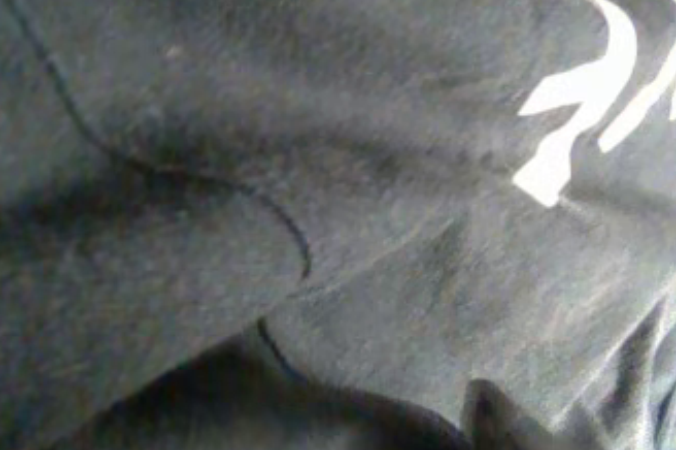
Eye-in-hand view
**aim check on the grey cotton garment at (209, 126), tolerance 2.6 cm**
no

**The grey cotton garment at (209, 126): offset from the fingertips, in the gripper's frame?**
left by 1.3 cm, then up by 3.8 cm, then forward by 1.6 cm

